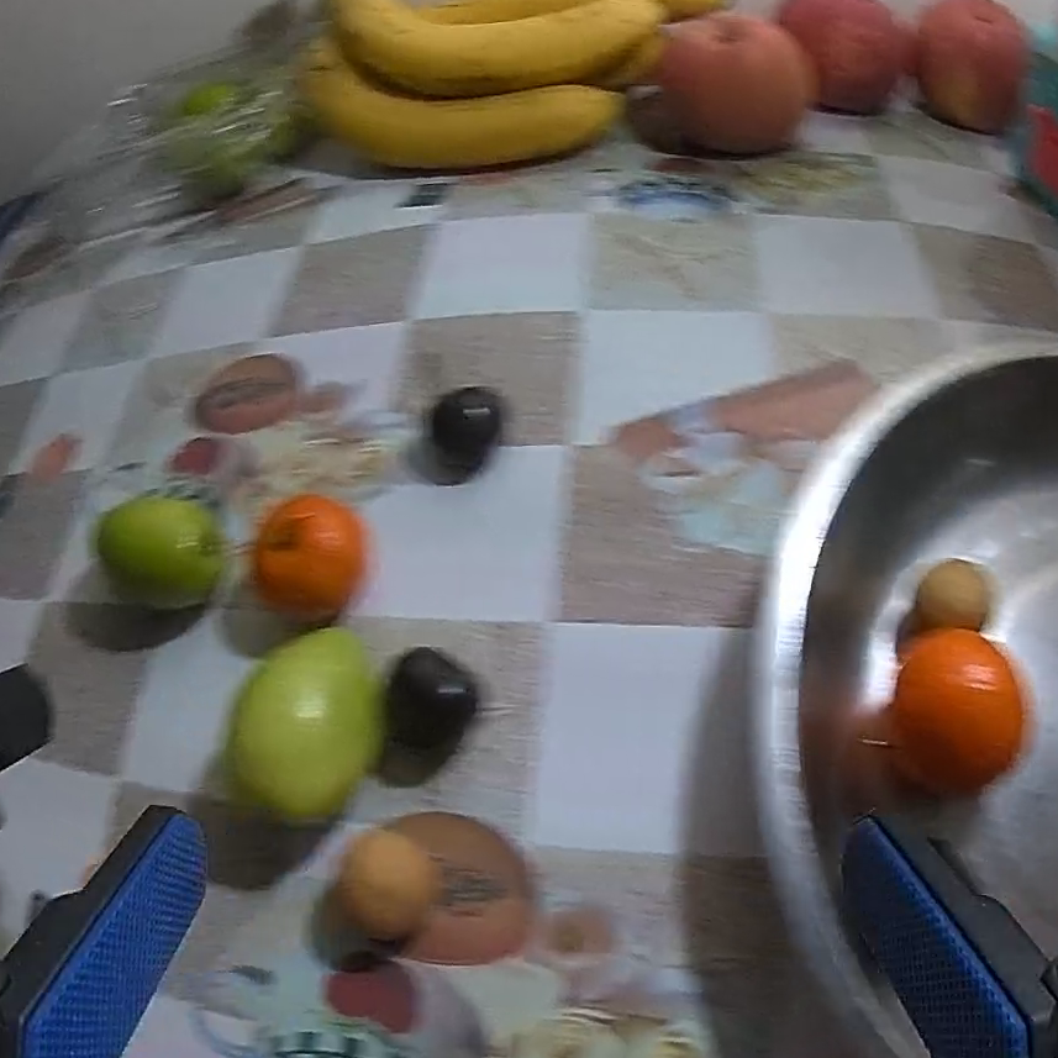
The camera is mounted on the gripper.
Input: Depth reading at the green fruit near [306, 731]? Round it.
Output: 17 centimeters
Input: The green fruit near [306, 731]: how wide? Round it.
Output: 4 centimeters
